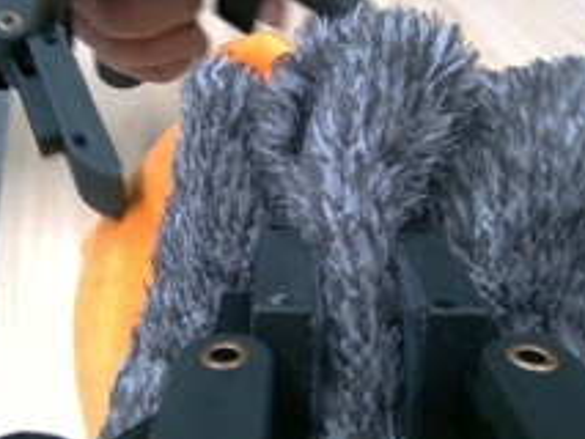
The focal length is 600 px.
Q: distance camera the surface at column 212, row 338
Use a full sentence.
A: The surface at column 212, row 338 appears at a camera distance of 0.069 metres.
Q: From the camera, how far is the surface at column 578, row 157? Use a full sentence.
A: In this image, the depth of the surface at column 578, row 157 is roughly 0.087 metres.
Q: Work out how far the surface at column 226, row 155 is from the camera's viewpoint. Use a full sentence.
A: From the viewpoint of this photo, the surface at column 226, row 155 is 0.088 metres away.
Q: does the surface at column 317, row 141 exceed 0.1 metres in distance from the camera
(yes/no)
A: no
Q: Please report the distance between the lens and the surface at column 232, row 119. Use a full sentence.
A: The surface at column 232, row 119 sits 0.089 metres from the camera.
Q: Depth-wise, which is further back, the surface at column 48, row 78 or the surface at column 542, row 278? Use a full sentence.
A: Looking at the surface at column 48, row 78 and the surface at column 542, row 278, the one further back is the surface at column 48, row 78.
